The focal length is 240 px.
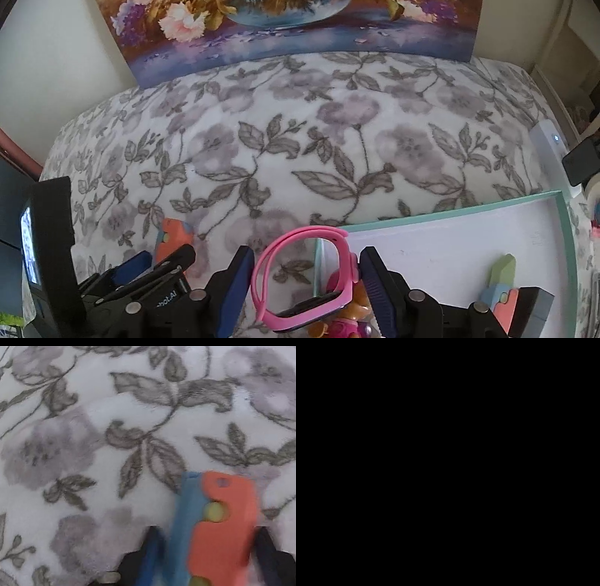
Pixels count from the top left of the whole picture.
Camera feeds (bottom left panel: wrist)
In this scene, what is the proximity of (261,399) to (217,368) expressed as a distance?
40 mm

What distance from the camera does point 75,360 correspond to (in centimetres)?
18.0

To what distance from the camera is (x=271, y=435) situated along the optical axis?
139 millimetres

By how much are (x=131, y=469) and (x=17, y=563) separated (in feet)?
0.324

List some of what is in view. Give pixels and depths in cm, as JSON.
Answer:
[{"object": "toy", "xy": [213, 547], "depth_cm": 10.2}]

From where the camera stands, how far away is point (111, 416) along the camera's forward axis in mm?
156

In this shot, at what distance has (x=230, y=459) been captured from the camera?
137mm

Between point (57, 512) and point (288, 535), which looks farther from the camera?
point (57, 512)

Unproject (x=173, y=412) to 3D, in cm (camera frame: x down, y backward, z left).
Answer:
(-3.4, -15.2, -1.5)

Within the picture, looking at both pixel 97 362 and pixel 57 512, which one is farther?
pixel 97 362

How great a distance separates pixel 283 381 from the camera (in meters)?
0.152

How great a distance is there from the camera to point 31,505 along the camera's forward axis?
0.143 meters

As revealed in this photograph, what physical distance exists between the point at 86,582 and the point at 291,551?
12.0 centimetres

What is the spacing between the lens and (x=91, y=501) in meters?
0.139

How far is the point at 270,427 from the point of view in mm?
140

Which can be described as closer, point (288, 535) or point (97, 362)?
point (288, 535)

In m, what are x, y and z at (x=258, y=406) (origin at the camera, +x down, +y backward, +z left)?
(-0.042, -0.147, -0.073)

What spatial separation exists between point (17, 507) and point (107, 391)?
0.329 ft
